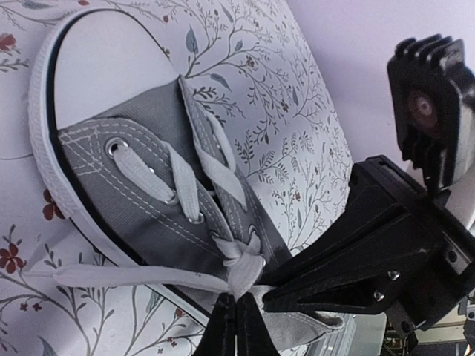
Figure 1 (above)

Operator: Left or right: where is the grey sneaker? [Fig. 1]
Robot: Left.
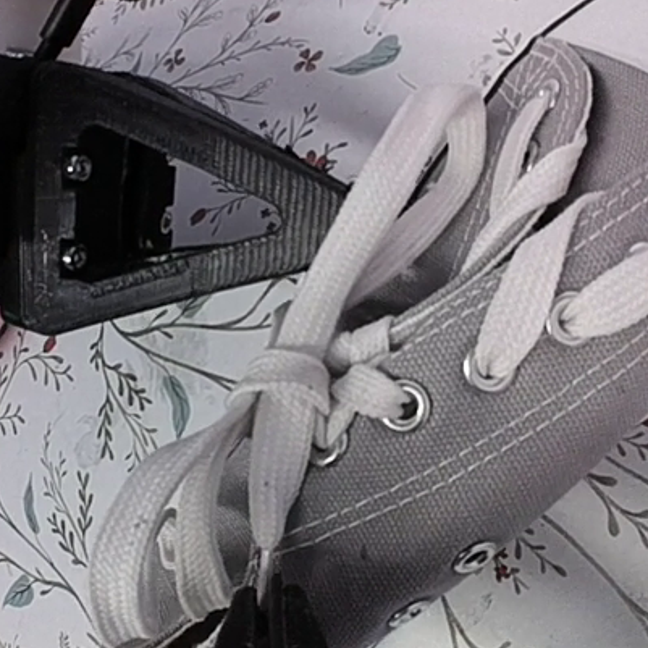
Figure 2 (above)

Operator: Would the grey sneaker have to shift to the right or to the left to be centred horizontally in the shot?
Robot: Left.
